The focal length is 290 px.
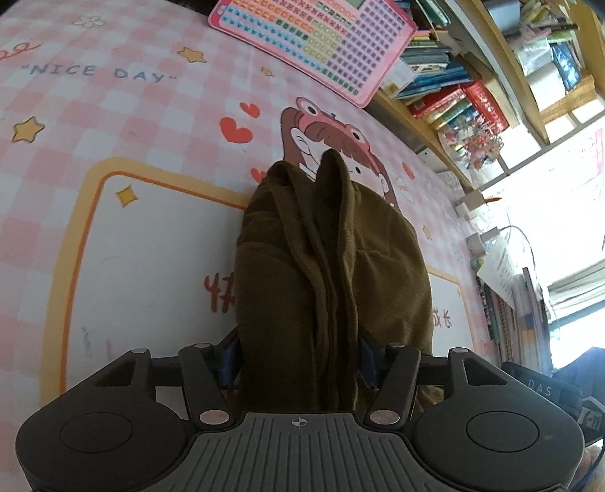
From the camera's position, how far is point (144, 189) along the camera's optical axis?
16.2cm

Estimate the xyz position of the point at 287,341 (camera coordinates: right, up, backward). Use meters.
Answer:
(-0.006, -0.040, -0.118)

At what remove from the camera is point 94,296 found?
0.386 ft

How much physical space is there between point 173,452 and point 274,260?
97mm

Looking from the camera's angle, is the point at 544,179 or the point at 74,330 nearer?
the point at 74,330

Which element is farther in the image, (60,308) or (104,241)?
(104,241)

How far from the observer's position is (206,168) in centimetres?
20.2

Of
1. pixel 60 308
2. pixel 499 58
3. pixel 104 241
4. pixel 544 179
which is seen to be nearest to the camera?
pixel 60 308

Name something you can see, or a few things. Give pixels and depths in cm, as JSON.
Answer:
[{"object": "pink checked desk mat", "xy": [105, 110], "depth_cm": 16.2}, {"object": "pink keyboard toy", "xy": [319, 40], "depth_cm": 37.5}, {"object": "olive-brown garment", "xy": [331, 266], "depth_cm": 14.0}]

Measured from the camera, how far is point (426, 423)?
0.05m

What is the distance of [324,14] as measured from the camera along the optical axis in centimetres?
34.6

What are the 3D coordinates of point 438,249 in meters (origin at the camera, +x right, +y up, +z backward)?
(0.218, -0.004, -0.431)

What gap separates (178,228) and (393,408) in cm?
15.4

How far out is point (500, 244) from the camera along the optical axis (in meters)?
0.56

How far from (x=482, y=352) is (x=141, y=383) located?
1.663ft

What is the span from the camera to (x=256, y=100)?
28.5 cm

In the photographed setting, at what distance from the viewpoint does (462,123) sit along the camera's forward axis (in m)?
0.59

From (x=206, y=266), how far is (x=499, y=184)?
2.663 ft
